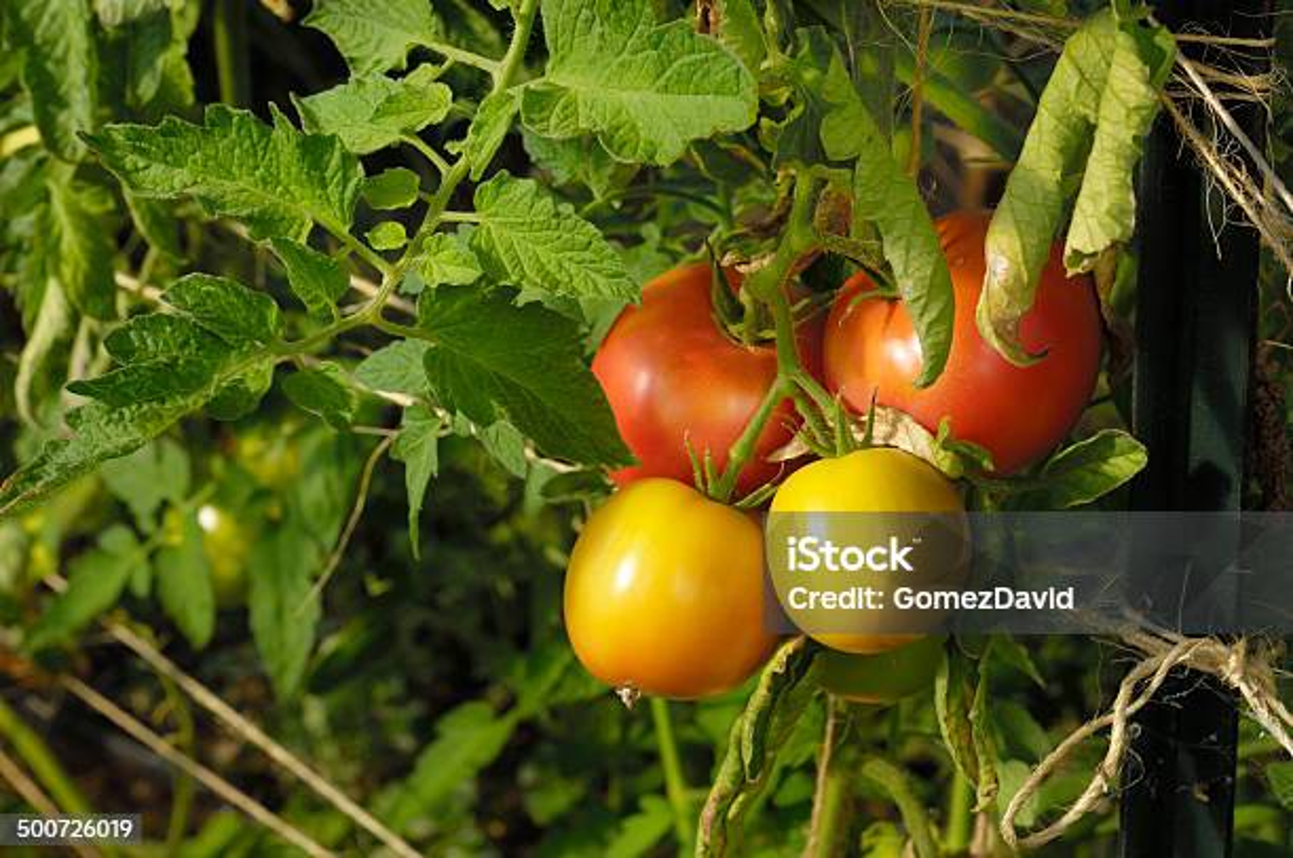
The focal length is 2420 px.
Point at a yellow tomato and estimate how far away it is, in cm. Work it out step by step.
Pixel: (668, 592)
Endpoints: (630, 485), (706, 696)
Span in the image = sqrt((706 - 630)^2 + (696 - 485)^2) = 224 px
Actual span: about 5.8 cm
Depth = focal length * actual span / span in the image = 2420 * 5.8 / 224 = 62.7 cm
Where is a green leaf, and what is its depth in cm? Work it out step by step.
Pixel: (1040, 184)
Endpoints: (994, 345), (1103, 11)
Span in the image = sqrt((1103 - 994)^2 + (345 - 11)^2) = 351 px
Actual span: about 8.4 cm
Depth = focal length * actual span / span in the image = 2420 * 8.4 / 351 = 57.9 cm
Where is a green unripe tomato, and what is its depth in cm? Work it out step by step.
Pixel: (882, 673)
Endpoints: (820, 681), (941, 662)
Span in the image = sqrt((941 - 820)^2 + (681 - 662)^2) = 122 px
Actual span: about 3.3 cm
Depth = focal length * actual span / span in the image = 2420 * 3.3 / 122 = 65.5 cm
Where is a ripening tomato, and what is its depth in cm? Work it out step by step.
Pixel: (972, 362)
Endpoints: (827, 339), (1097, 370)
Span in the image = sqrt((1097 - 827)^2 + (370 - 339)^2) = 272 px
Actual span: about 6.9 cm
Depth = focal length * actual span / span in the image = 2420 * 6.9 / 272 = 61.4 cm
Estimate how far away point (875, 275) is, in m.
0.628
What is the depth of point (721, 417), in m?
0.642
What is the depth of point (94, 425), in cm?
57.5
